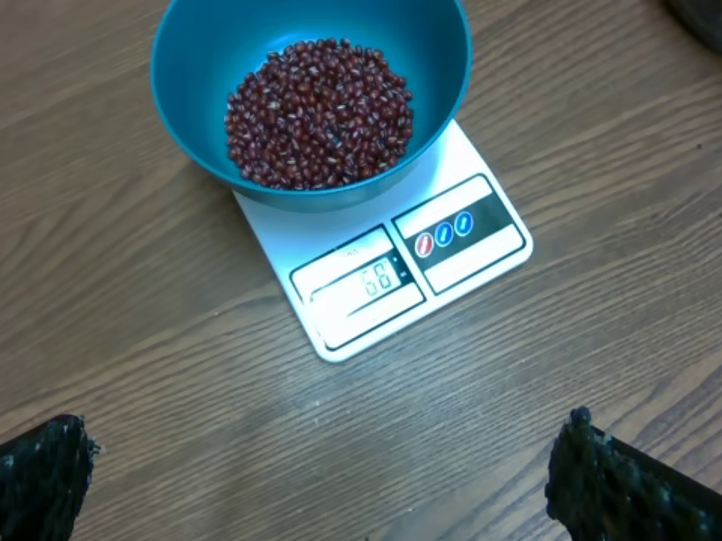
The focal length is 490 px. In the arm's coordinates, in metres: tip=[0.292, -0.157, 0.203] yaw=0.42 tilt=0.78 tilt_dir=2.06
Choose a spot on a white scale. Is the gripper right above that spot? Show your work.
White scale: pixel (448, 247)
Spot straight below the gripper: (348, 437)
Offset right in the picture ≈ 0.064 m
Offset up in the picture ≈ 0.113 m
Picture right, in the arm's axes = (cos(yaw), sin(yaw)) = (cos(0.42), sin(0.42)) = (0.913, 0.408)
Picture up, in the arm's axes = (-sin(yaw), cos(yaw)) = (-0.408, 0.913)
Move = offset right × picture right + offset up × picture up = 0.064 × (0.913, 0.408) + 0.113 × (-0.408, 0.913) = (0.012, 0.129) m
Goal = tip + move = (0.292, -0.157) + (0.012, 0.129) = (0.304, -0.028) m
Length of the move = √(0.012² + 0.129²) = 0.130 m
Lined up (within 0.02 m)? 0.130 ≥ 0.02, so no
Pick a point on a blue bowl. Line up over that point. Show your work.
Blue bowl: pixel (190, 75)
Spot straight below the gripper: (348, 437)
Offset right in the picture ≈ -0.089 m
Offset up in the picture ≈ 0.198 m
Picture right, in the arm's axes = (cos(yaw), sin(yaw)) = (cos(0.42), sin(0.42)) = (0.913, 0.408)
Picture up, in the arm's axes = (-sin(yaw), cos(yaw)) = (-0.408, 0.913)
Move = offset right × picture right + offset up × picture up = -0.089 × (0.913, 0.408) + 0.198 × (-0.408, 0.913) = (-0.162, 0.144) m
Goal = tip + move = (0.292, -0.157) + (-0.162, 0.144) = (0.130, -0.013) m
Length of the move = √((-0.162)² + 0.144²) = 0.217 m
Lined up before moving (within 0.02 m)? 0.217 ≥ 0.02, so no
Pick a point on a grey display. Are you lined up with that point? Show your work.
Grey display: pixel (363, 278)
Spot straight below the gripper: (348, 437)
Offset right in the picture ≈ 0.010 m
Offset up in the picture ≈ 0.092 m
Picture right, in the arm's axes = (cos(yaw), sin(yaw)) = (cos(0.42), sin(0.42)) = (0.913, 0.408)
Picture up, in the arm's axes = (-sin(yaw), cos(yaw)) = (-0.408, 0.913)
Move = offset right × picture right + offset up × picture up = 0.010 × (0.913, 0.408) + 0.092 × (-0.408, 0.913) = (-0.028, 0.088) m
Goal = tip + move = (0.292, -0.157) + (-0.028, 0.088) = (0.264, -0.069) m
Length of the move = √((-0.028)² + 0.088²) = 0.092 m
Lined up (within 0.02 m)? 0.092 ≥ 0.02, so no
